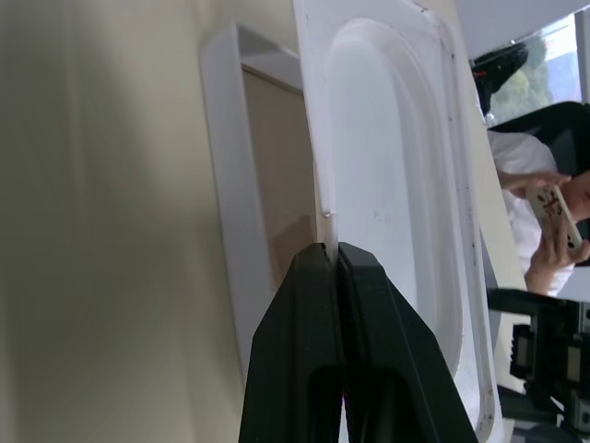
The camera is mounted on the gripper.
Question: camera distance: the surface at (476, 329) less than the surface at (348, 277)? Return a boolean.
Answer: False

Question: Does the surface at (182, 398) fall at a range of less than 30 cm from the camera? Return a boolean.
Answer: True

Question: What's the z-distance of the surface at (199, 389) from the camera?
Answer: Around 12.1 cm.

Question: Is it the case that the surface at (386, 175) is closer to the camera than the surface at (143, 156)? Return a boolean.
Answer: False

